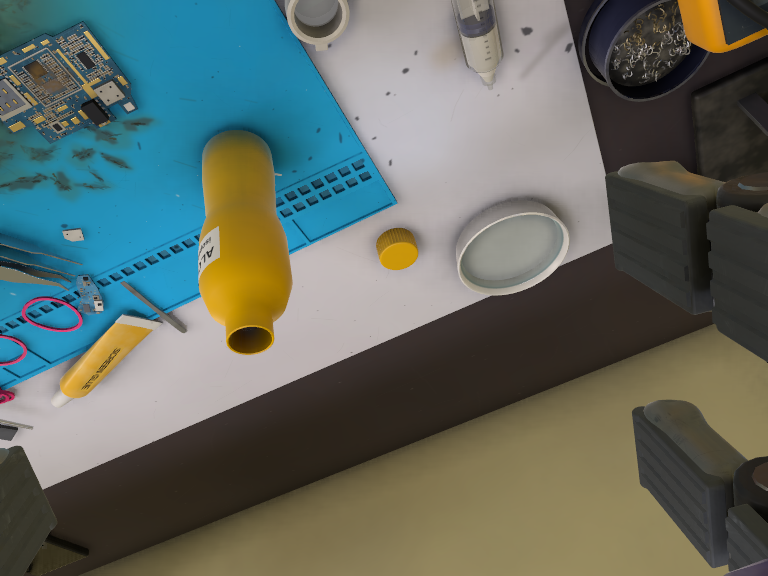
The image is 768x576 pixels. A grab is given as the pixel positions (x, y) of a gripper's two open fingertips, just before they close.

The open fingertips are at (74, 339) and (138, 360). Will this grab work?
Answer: Yes

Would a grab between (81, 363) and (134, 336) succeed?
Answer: No

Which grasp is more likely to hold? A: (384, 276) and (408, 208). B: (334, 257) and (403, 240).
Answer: A

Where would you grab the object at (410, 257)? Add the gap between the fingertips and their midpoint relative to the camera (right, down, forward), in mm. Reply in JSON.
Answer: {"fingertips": [[361, 254], [429, 234]], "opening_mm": 49, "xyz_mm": [8, -30, 462]}

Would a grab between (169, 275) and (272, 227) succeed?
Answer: No

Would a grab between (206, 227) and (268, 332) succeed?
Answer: Yes

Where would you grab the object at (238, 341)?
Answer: [[162, 313], [329, 251]]

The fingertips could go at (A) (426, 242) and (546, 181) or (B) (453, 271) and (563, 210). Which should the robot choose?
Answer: B

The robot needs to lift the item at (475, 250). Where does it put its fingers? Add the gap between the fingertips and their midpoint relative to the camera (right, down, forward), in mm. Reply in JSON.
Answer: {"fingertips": [[449, 266], [565, 214]], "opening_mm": 90, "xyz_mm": [89, -34, 483]}

